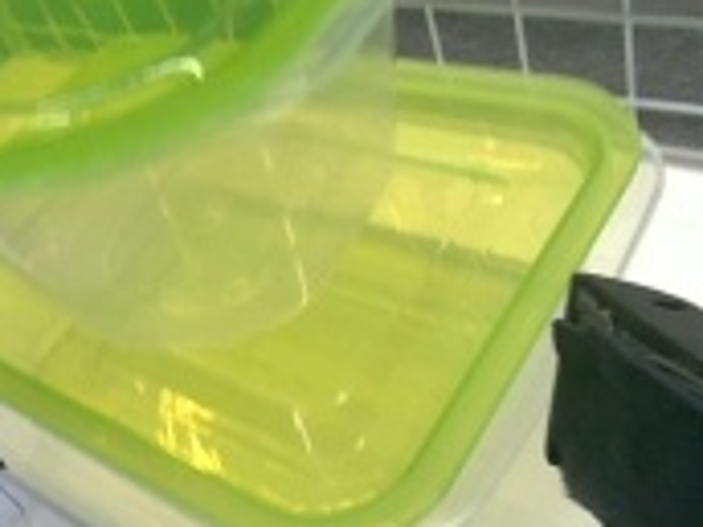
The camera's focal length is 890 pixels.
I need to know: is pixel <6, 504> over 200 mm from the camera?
Yes

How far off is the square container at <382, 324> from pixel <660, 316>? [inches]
3.1

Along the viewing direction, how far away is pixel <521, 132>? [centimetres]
18.8

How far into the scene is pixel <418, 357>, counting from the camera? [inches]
6.2

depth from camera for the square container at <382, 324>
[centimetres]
16.7

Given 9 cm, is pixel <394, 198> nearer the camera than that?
No

